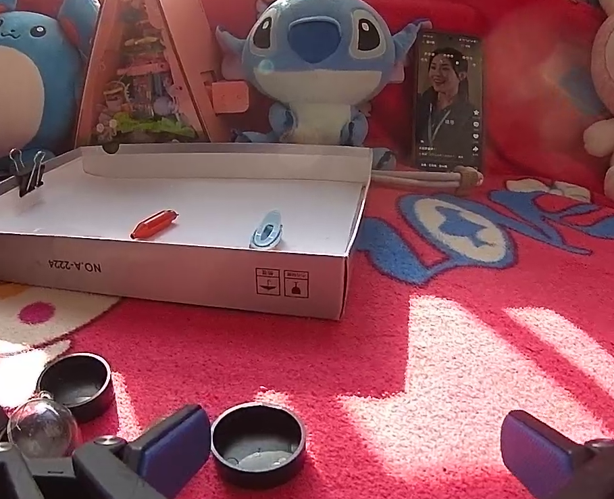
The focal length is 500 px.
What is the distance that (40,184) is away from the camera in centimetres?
42.2

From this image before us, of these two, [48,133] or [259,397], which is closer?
[259,397]

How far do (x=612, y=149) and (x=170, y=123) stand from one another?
1.532 feet

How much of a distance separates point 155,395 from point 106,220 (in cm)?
21.2

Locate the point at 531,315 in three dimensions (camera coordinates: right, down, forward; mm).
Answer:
(119, 34, 247)

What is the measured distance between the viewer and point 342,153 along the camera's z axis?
0.45 m

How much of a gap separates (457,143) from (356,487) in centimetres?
43.8

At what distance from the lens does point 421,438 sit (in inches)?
6.86

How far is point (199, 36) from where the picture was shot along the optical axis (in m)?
0.52

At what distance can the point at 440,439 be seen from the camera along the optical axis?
173 mm

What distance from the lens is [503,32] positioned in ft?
1.65

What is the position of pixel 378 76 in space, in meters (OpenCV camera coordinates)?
(0.066, -0.169, 0.466)

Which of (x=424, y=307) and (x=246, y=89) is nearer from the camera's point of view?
(x=424, y=307)

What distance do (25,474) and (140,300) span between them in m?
0.20

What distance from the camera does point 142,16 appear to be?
1.547 ft

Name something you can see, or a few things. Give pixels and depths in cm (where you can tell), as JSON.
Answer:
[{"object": "black cap", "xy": [259, 445], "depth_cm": 17.1}, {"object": "clear ball", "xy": [43, 432]}, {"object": "phone", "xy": [448, 101], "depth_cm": 51.9}]

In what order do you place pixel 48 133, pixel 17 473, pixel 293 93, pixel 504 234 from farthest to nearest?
pixel 48 133, pixel 293 93, pixel 504 234, pixel 17 473

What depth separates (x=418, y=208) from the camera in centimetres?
39.4
